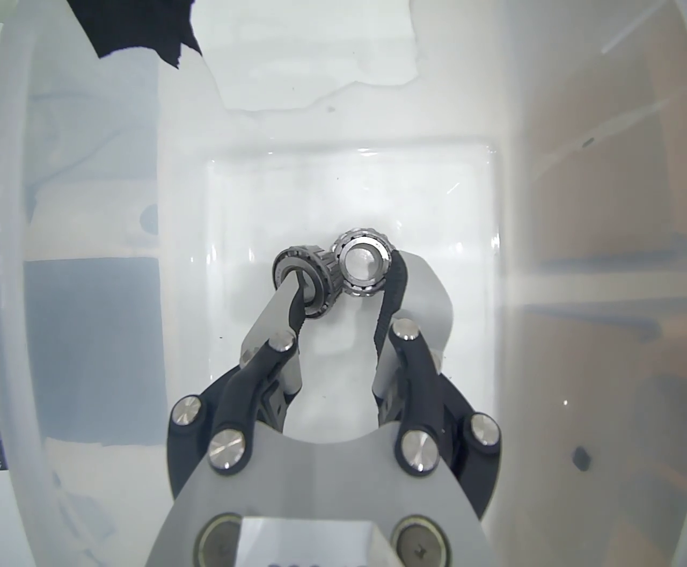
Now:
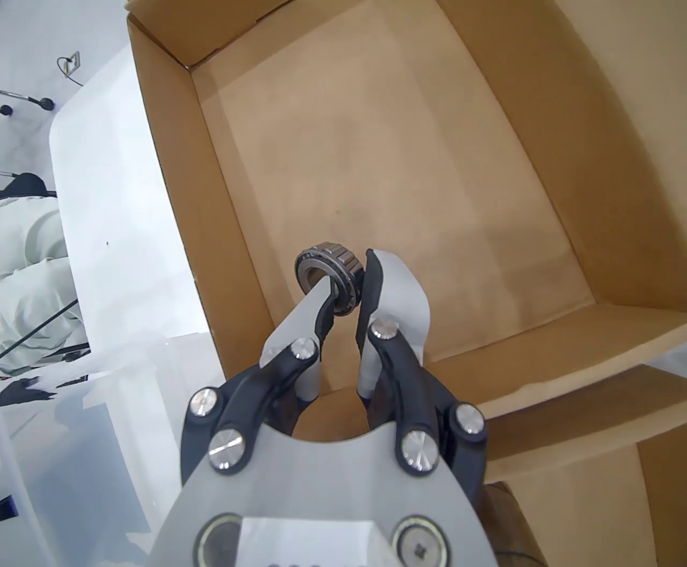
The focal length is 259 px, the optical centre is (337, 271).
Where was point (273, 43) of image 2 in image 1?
out of view
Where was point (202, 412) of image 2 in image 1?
on the gripper
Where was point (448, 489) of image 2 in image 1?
on the gripper
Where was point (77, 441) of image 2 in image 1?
[59, 252]
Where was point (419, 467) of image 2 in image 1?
on the gripper
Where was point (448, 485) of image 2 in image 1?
on the gripper
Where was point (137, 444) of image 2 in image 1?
[201, 274]
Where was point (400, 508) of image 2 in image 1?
on the gripper
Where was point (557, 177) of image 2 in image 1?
out of view
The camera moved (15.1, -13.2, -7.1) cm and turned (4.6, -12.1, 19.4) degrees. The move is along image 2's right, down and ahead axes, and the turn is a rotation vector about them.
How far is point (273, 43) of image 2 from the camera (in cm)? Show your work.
Same point in image 1: out of view, so can't triangulate
Estimated depth: about 19.7 cm
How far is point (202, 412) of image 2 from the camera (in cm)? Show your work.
Same point in image 1: it moves with the camera, so can't triangulate
Estimated depth: about 6.7 cm
